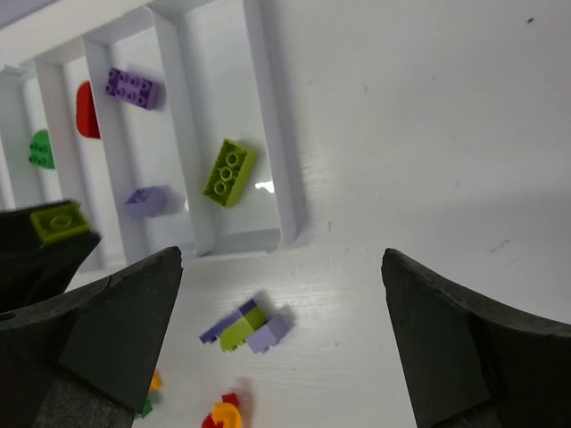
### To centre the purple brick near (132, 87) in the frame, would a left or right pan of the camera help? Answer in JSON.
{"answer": "left"}

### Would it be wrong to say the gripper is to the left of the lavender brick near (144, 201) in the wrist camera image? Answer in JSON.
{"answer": "yes"}

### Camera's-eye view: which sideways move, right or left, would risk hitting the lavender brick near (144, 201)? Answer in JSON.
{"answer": "left"}

